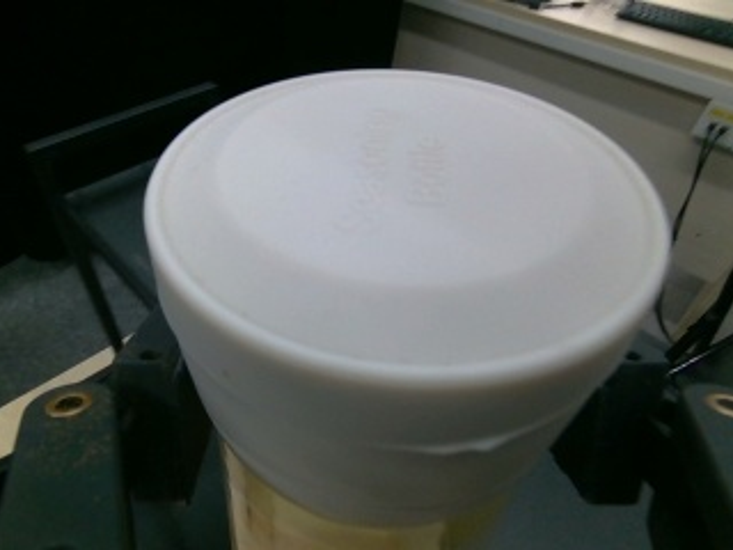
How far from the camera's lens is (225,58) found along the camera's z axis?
4.203 feet

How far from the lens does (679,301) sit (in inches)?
56.40

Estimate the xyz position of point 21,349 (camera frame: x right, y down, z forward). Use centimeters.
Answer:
(-90.7, 19.7, 122.7)

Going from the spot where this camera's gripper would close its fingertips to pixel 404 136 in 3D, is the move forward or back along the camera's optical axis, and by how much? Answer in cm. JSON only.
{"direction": "back", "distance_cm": 4.4}

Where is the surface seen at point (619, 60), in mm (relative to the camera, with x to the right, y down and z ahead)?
(574, -489, 1187)

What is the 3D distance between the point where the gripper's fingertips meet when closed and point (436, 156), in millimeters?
53

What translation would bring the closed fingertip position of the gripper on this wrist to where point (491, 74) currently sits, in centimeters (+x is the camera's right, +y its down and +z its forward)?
(35.3, -57.5, 133.4)

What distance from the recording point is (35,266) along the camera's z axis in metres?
1.424

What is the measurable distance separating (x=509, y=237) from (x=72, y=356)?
1.431 meters

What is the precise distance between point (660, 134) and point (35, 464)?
4.727ft

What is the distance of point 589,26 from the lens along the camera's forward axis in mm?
1201

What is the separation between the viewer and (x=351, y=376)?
4.5 cm

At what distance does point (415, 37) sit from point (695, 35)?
0.712 m

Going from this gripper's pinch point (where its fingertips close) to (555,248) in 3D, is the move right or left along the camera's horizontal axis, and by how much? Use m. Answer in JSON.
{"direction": "right", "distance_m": 0.022}

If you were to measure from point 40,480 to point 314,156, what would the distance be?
4.9cm

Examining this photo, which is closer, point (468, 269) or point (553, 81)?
point (468, 269)

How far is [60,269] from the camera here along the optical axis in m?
1.433

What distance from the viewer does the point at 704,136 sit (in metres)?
1.152

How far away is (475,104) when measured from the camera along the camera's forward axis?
75 millimetres

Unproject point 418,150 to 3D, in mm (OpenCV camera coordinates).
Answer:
(7, -16, 66)

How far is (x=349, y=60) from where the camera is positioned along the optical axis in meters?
1.555

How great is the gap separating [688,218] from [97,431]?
1.496 m

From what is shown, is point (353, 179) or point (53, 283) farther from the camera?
point (53, 283)

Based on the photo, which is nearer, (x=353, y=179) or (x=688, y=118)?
(x=353, y=179)

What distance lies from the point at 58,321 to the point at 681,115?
64.65 inches
